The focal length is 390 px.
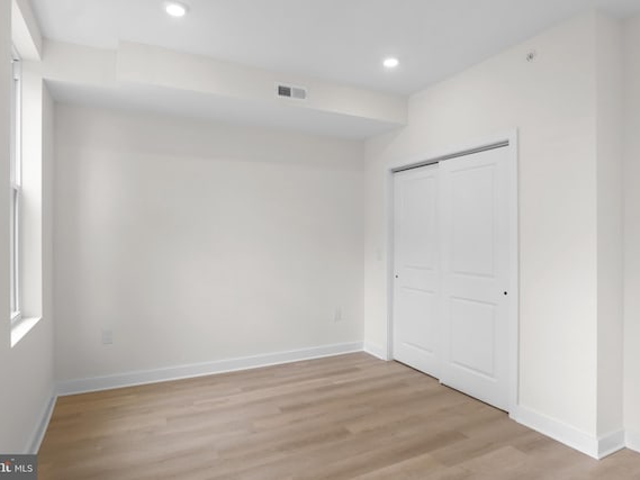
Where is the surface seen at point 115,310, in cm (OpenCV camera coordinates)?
(-187, 65, 355)

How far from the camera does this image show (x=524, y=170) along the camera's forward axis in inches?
114

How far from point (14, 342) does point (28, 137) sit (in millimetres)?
1500

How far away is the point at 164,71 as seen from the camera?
3022mm

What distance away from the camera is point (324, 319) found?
14.9ft

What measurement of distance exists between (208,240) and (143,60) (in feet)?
5.52

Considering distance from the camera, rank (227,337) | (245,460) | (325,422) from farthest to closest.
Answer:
(227,337), (325,422), (245,460)

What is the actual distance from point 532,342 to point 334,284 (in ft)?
7.38

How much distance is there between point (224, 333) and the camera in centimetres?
398

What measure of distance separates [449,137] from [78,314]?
3.67 m

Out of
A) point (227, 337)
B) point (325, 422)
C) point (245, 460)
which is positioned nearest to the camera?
point (245, 460)

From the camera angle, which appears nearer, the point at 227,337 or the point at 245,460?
the point at 245,460

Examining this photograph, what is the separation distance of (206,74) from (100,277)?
6.59 feet

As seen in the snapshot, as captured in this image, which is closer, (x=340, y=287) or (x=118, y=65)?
(x=118, y=65)

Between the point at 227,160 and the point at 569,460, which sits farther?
the point at 227,160

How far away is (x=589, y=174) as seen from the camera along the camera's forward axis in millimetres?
2491

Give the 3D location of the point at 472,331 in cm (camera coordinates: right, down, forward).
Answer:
(132, 79, 337)

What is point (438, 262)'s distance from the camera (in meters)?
3.77

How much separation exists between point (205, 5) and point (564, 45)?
2.39 meters

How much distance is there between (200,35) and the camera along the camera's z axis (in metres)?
2.82

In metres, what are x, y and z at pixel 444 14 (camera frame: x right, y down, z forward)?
(0.82, -1.49, 2.57)

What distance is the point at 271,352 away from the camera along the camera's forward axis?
13.9 ft

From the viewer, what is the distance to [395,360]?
4368 millimetres
